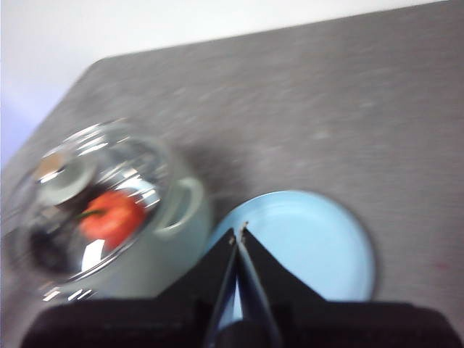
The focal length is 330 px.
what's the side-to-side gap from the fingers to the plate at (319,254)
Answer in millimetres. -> 99 mm to the right
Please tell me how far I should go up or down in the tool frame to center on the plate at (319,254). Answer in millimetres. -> 162 mm down
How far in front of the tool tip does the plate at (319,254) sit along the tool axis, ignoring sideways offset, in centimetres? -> 21.8 cm
